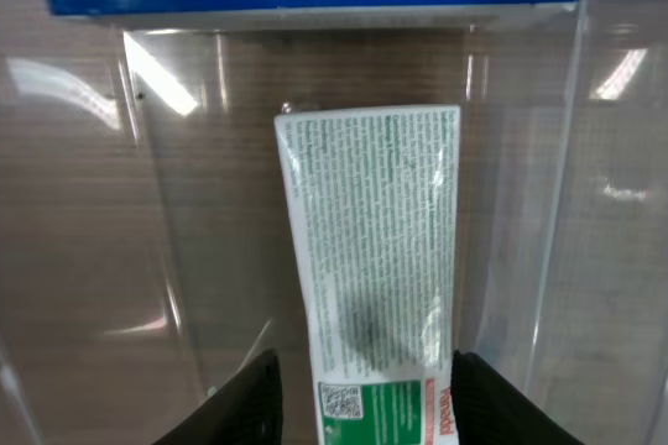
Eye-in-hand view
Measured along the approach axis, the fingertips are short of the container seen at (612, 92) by 7.0 centimetres.
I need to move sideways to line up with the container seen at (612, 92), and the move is 8.0 centimetres right.
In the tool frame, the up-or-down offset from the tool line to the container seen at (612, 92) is 5.5 centimetres up.
